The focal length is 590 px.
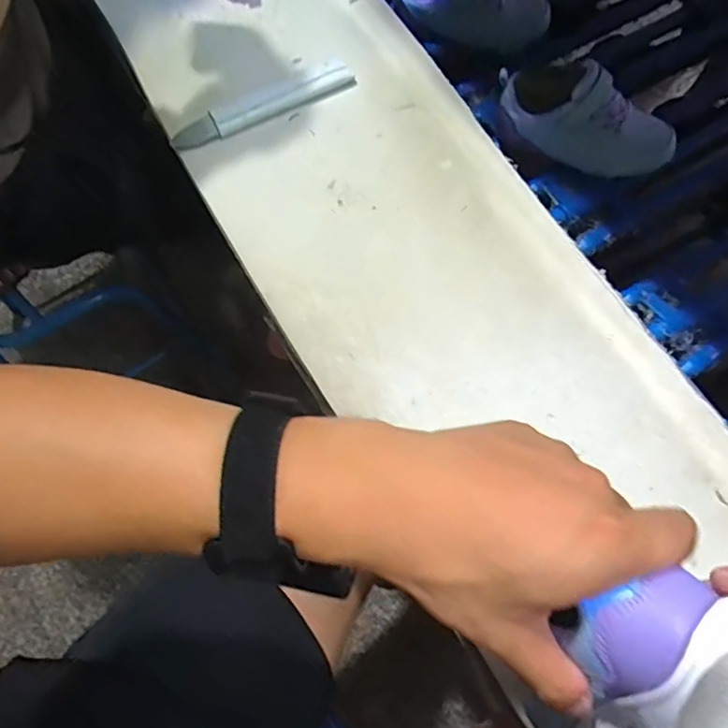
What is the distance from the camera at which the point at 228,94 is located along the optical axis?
503 mm

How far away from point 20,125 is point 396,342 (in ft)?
1.763

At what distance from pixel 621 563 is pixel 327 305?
0.285m

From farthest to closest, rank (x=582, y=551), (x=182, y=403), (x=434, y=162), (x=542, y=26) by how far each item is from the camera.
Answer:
(x=542, y=26)
(x=434, y=162)
(x=182, y=403)
(x=582, y=551)

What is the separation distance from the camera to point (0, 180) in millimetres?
662

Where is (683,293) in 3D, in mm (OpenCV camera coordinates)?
(284, -63, 520)

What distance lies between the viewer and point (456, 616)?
23.5 centimetres

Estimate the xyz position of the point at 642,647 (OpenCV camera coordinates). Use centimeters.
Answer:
(10.7, 10.9, 22.4)

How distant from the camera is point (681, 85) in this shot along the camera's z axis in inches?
23.84

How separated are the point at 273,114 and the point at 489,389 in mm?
302

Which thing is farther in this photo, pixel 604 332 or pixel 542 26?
pixel 542 26

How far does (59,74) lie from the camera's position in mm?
697

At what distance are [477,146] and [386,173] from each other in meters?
0.083

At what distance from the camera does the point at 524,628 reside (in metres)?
0.239

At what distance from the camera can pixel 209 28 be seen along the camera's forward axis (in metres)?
0.556

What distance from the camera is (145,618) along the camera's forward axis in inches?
20.46

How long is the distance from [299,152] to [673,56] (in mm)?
422

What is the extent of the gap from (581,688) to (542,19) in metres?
0.631

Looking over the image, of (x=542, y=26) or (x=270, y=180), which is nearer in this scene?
(x=270, y=180)

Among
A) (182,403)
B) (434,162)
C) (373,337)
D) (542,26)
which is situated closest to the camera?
(182,403)

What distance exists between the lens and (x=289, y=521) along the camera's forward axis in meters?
0.224

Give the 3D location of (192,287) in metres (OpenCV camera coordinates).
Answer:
(-0.311, -0.138, 1.061)

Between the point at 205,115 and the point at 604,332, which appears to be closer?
the point at 604,332
